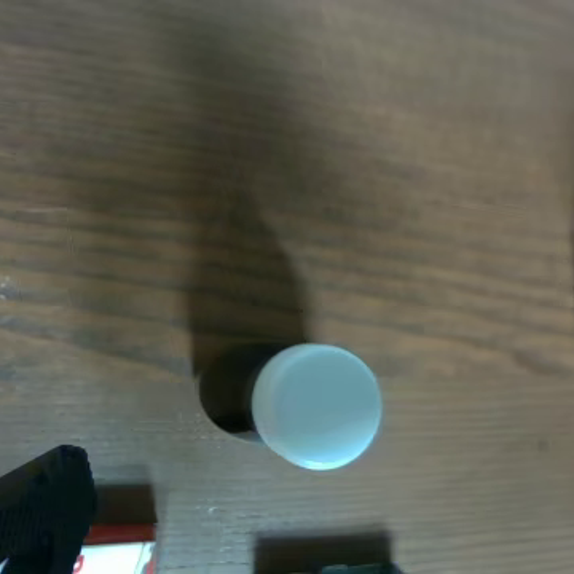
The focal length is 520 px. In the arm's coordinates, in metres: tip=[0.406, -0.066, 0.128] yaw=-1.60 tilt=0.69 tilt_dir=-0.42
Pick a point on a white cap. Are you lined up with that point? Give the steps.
White cap: pixel (316, 399)
Where the gripper would land if it went straight down: (286, 450)
Offset right in the picture ≈ 0.007 m
Offset up in the picture ≈ 0.011 m
Picture right, in the arm's axes = (cos(yaw), sin(yaw)) = (cos(-1.60), sin(-1.60)) = (-0.029, -1.000)
Picture up, in the arm's axes = (-sin(yaw), cos(yaw)) = (1.000, -0.029)
Move = offset right * picture right + offset up * picture up = 0.007 * (-0.029, -1.000) + 0.011 * (1.000, -0.029) = (0.011, -0.007) m
New position = tip + move = (0.406, -0.066) + (0.011, -0.007) = (0.417, -0.073) m
Distance to move = sqrt(0.011^2 + (-0.007)^2) = 0.013 m
Lined up (within 0.02 m)? 0.013 < 0.02, so yes
